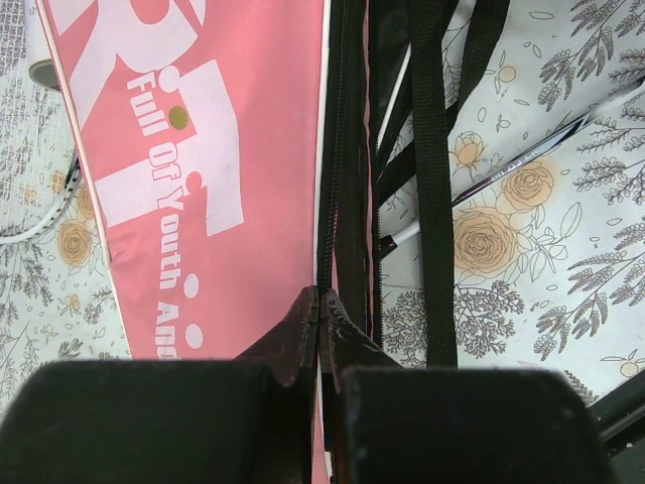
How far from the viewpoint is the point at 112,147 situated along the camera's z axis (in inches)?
8.57

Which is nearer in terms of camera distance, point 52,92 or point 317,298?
point 317,298

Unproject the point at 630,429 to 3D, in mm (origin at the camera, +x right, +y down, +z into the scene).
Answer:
(170, 101, 215)

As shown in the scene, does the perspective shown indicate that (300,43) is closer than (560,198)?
Yes

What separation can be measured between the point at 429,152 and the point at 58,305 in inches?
13.32

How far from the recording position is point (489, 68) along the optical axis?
0.227m

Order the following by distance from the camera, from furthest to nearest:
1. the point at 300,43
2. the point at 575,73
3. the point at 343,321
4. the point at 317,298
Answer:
the point at 575,73, the point at 300,43, the point at 317,298, the point at 343,321

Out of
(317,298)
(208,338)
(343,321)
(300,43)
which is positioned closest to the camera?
(343,321)

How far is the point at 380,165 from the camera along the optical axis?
0.790 ft

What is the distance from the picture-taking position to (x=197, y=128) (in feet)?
0.642

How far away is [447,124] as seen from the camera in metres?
0.235

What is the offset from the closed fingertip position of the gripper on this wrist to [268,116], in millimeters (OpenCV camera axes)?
(-23, -77, 25)

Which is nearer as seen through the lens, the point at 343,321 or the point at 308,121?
the point at 343,321

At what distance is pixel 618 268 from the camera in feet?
0.697

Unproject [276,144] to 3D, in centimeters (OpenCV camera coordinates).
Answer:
(-2.1, -4.4, 17.3)

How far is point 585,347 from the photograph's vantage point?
0.720 ft

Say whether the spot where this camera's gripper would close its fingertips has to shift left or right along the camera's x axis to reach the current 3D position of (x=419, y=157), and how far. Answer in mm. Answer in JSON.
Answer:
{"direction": "right", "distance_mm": 56}

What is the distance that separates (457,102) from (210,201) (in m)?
0.154

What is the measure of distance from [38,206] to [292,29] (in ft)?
1.014

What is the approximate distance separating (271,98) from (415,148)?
0.299ft

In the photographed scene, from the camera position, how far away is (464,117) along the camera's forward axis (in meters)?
0.233

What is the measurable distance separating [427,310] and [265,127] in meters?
0.140

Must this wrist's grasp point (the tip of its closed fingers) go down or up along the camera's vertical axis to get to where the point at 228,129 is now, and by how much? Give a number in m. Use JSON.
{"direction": "up", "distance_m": 0.074}

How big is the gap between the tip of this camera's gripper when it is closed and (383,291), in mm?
113

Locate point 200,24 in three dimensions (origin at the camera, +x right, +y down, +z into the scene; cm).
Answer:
(-6.0, -10.7, 18.9)

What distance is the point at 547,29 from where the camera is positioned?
0.217 meters

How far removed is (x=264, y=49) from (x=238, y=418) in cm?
17.4
